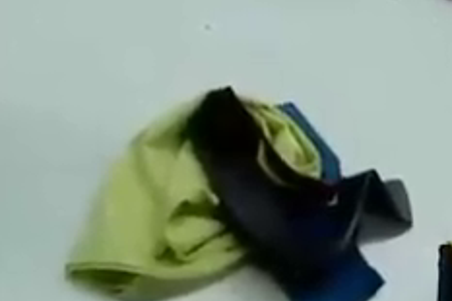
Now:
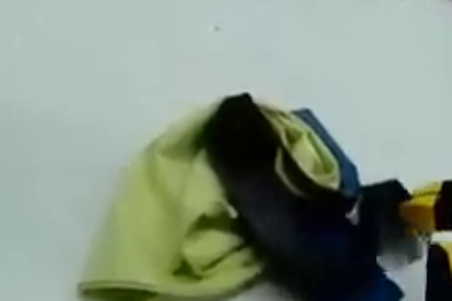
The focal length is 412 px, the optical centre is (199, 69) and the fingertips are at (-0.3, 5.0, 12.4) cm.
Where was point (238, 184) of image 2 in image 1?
[221, 174]
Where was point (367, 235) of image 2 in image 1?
[348, 224]
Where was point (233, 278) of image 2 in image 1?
[216, 262]
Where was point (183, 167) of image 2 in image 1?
[168, 158]
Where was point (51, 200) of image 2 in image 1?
[42, 190]
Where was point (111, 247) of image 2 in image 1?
[98, 231]
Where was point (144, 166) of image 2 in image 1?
[131, 156]
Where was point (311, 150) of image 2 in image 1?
[293, 142]
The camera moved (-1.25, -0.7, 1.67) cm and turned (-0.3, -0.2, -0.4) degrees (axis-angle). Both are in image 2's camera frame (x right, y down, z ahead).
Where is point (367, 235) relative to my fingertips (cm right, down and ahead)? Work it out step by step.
Same point in image 1: (348, 224)
Lens distortion: too large to triangulate
Depth by eye ≈ 28.0 cm
Right of the camera ≈ 13.0 cm
Down from the camera ≈ 12.8 cm
Offset = (right, down, depth) - fingertips = (13.0, 12.8, 28.0) - (-0.3, 5.0, 12.4) = (13.3, 7.8, 15.6) cm
If I closed now, would that point be between the fingertips? no
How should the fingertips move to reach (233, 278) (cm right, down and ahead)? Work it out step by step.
Same point in image 1: (216, 262)
Lens distortion: too large to triangulate
Depth by eye ≈ 27.7 cm
Right of the camera ≈ 2.5 cm
Down from the camera ≈ 15.5 cm
Offset = (right, down, depth) - fingertips = (2.5, 15.5, 27.7) - (-0.3, 5.0, 12.4) = (2.8, 10.5, 15.3) cm
If I closed now, would that point be between the fingertips? no
